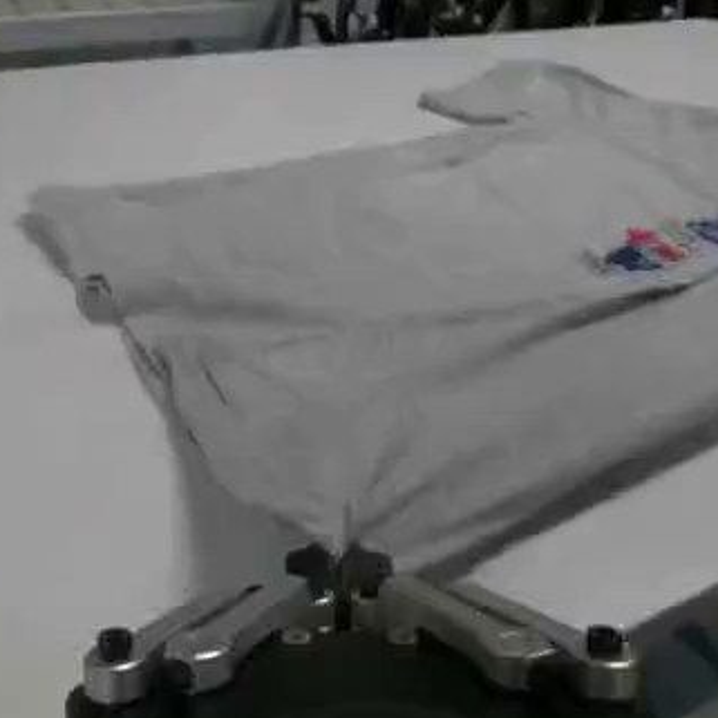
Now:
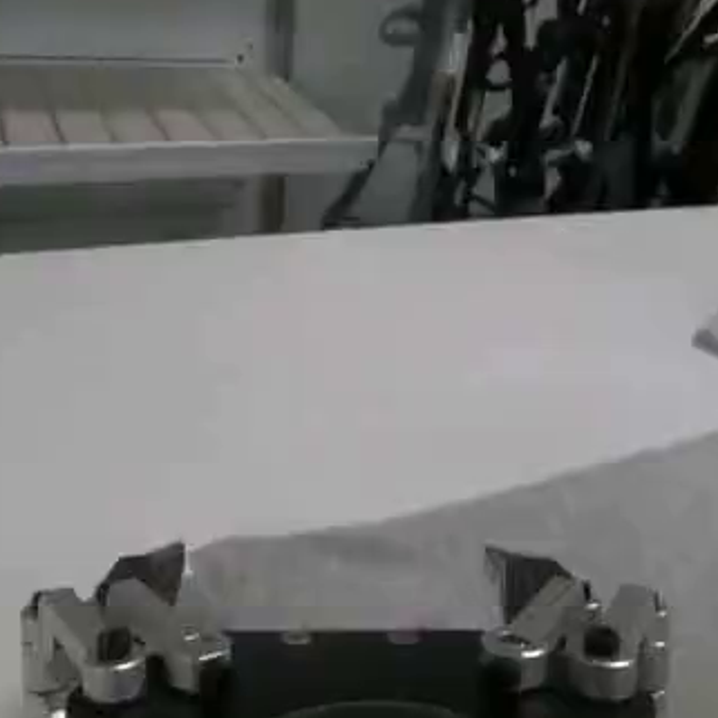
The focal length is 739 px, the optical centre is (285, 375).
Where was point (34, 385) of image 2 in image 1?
out of view
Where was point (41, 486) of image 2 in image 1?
out of view
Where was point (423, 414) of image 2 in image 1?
[201, 147]
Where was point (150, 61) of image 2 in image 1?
out of view
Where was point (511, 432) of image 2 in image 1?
[258, 154]
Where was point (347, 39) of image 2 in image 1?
out of view
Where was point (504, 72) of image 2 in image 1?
out of view
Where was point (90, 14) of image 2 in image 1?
out of view
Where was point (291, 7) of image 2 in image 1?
out of view
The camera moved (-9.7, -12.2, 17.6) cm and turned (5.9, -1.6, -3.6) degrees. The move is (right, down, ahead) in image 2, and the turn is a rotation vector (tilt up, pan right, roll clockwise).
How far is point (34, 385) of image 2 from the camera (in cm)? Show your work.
Match in image 1: out of view, so can't triangulate
Estimated depth: about 32.9 cm
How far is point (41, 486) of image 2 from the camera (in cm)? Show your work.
Match in image 1: out of view, so can't triangulate
Estimated depth: about 28.0 cm
